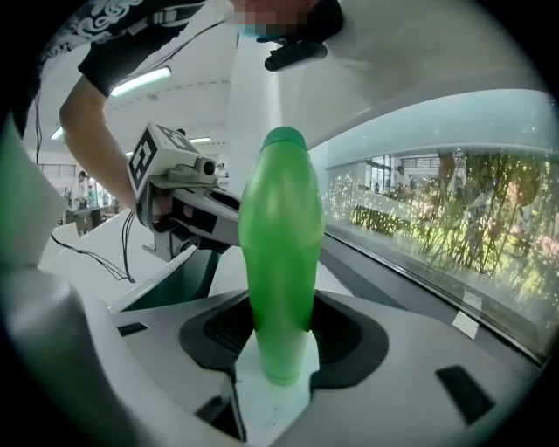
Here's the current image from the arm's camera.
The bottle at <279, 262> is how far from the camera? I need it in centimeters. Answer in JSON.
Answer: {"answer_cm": 6.2}
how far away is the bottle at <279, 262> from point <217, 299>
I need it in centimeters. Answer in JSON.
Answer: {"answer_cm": 4.9}
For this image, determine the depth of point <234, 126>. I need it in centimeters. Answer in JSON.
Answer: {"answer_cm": 52.6}
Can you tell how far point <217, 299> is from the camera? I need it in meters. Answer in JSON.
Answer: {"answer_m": 0.070}
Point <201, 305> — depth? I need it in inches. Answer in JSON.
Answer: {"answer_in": 2.4}
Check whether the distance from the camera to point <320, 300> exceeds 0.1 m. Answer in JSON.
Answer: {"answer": false}
